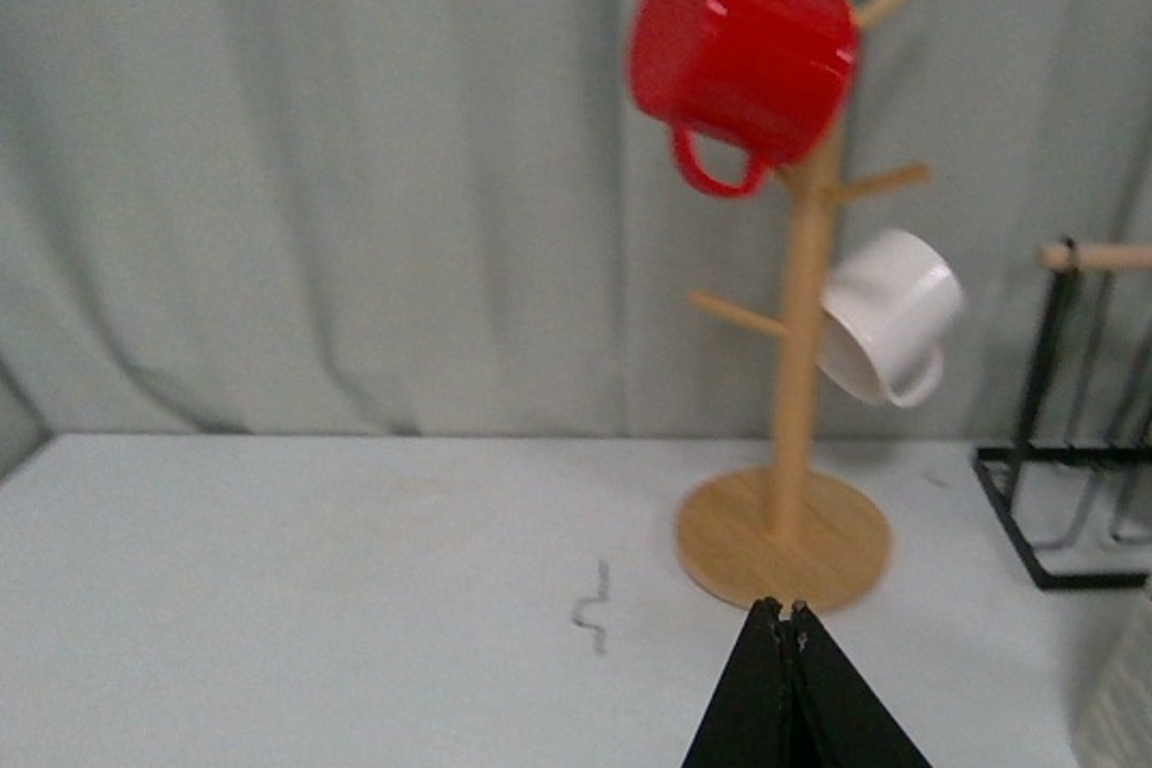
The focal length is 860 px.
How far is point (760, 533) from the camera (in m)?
0.492
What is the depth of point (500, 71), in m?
0.432
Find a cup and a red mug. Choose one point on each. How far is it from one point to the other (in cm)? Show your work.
Cup: pixel (893, 297), depth ≈ 42.8 cm
Red mug: pixel (741, 50), depth ≈ 30.9 cm
Gap across the image ≈ 11.0 cm
Depth gap = 42.8 − 30.9 = 11.9 cm
Straight-line distance = √(gap across the image² + depth gap²) = √(11.0² + 11.9²) = 16.2 cm
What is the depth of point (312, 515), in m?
0.526
